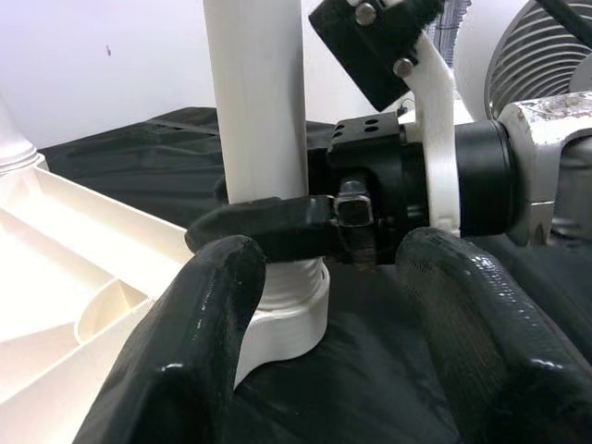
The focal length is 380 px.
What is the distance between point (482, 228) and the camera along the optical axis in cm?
13.9

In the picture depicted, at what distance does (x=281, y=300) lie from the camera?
0.577 feet

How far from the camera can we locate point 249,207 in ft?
0.459

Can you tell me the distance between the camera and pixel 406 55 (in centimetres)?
11.0

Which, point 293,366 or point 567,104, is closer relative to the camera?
point 567,104

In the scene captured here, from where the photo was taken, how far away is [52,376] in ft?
0.428

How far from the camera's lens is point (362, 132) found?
0.470 ft

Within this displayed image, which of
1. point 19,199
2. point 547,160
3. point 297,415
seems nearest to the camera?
point 547,160

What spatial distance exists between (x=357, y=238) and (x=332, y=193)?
4.0cm

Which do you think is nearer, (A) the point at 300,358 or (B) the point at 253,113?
(B) the point at 253,113

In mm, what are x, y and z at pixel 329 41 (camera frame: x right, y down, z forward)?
(9, -55, 112)

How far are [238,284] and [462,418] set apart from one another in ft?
0.162

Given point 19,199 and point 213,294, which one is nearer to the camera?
point 213,294

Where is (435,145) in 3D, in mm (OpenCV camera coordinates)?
(45, -26, 123)

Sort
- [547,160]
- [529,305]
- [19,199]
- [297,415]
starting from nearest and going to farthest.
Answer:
[529,305], [547,160], [297,415], [19,199]

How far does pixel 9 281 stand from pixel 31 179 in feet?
0.386

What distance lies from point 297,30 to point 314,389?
154 millimetres

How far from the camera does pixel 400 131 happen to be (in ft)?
0.449

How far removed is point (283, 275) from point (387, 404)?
0.075 meters

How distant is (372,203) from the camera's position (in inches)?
5.27

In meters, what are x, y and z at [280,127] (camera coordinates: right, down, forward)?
(-0.007, -0.036, 0.141)

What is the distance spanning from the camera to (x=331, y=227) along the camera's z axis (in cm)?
12.7

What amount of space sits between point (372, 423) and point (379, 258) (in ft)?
0.249
